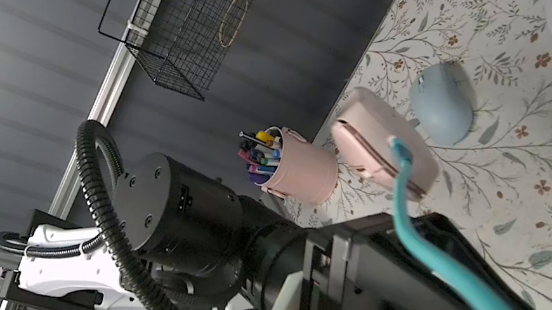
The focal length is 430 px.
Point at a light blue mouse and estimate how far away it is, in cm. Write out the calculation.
Pixel: (440, 101)
Edge pixels: (426, 69), (454, 143)
Apparent span = √((454 − 426)² + (143 − 69)²) = 79 px
True span ≈ 9.9 cm
Depth = focal length × true span ÷ apparent span = 430 × 9.9 ÷ 79 = 53.9 cm
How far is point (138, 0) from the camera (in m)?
0.684
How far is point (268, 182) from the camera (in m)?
0.673
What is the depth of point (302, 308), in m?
0.208
